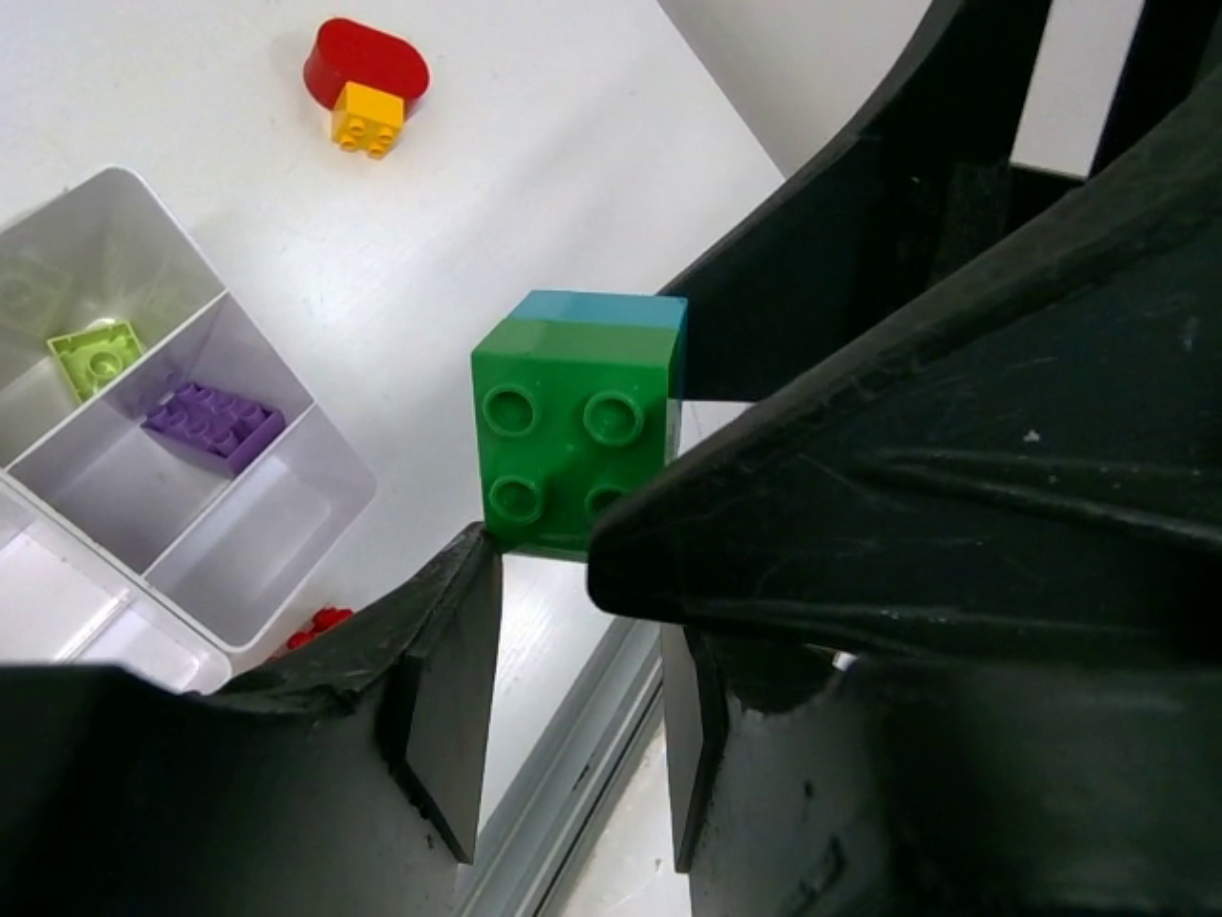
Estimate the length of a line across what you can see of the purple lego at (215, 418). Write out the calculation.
Real span: about 3.3 cm
Edges: (198, 463), (226, 394)
Apparent span = sqrt((226 - 198)^2 + (463 - 394)^2) = 74 px
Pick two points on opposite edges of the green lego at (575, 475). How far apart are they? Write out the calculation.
Real span: about 4.1 cm
Edges: (575, 323), (575, 558)
Apparent span = 558 - 323 = 235 px
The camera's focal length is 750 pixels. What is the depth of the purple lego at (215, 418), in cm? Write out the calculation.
Distance from the camera = focal length * real span / apparent span = 750 * 3.3 / 74 = 33.4 cm
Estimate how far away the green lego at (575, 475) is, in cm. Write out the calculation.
Distance from the camera = focal length * real span / apparent span = 750 * 4.1 / 235 = 13.1 cm
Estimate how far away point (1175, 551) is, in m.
0.08
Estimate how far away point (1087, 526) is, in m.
0.08
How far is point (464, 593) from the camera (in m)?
0.11
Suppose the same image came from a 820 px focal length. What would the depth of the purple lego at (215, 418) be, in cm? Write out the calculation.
Distance from the camera = focal length * real span / apparent span = 820 * 3.3 / 74 = 36.6 cm
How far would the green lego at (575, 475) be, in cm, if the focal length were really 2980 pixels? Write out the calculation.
Distance from the camera = focal length * real span / apparent span = 2980 * 4.1 / 235 = 52.0 cm
